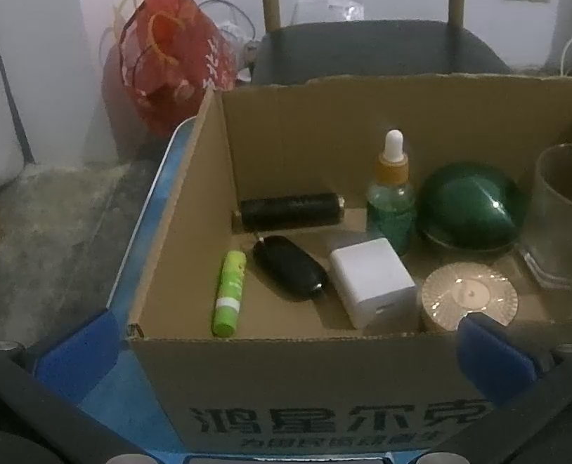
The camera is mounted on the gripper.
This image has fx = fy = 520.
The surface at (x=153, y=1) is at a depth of 111.6 centimeters.
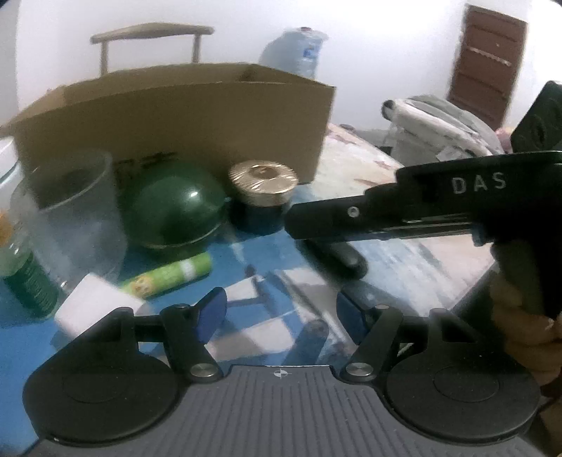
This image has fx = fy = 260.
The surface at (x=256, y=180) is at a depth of 20.5 centimeters.
